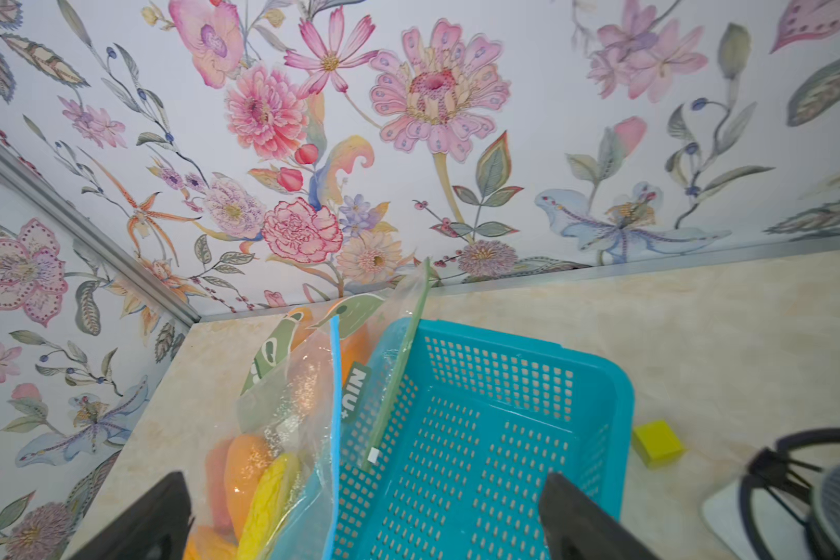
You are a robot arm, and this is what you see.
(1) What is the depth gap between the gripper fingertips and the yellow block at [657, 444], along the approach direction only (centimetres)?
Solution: ~17.9 centimetres
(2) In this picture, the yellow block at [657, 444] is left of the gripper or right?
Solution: Right
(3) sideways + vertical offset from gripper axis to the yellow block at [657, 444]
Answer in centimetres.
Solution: Right 27.2 centimetres / down 17.5 centimetres
